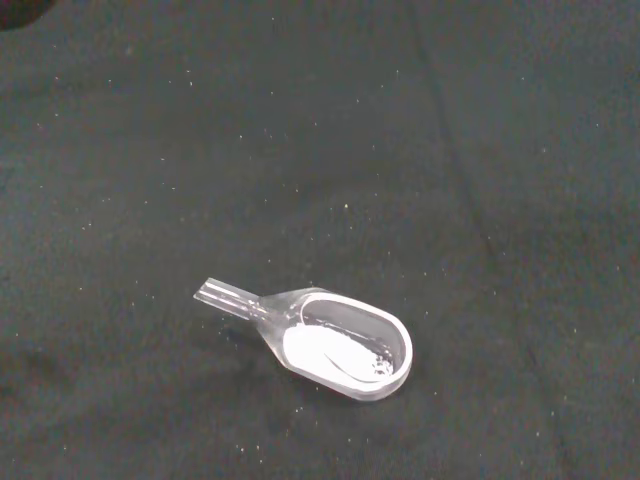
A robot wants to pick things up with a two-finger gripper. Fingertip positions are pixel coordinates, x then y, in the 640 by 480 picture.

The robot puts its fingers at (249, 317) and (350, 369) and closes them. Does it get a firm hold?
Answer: No

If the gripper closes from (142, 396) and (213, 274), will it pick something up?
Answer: No

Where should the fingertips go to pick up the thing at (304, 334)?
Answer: [[342, 444], [393, 293]]

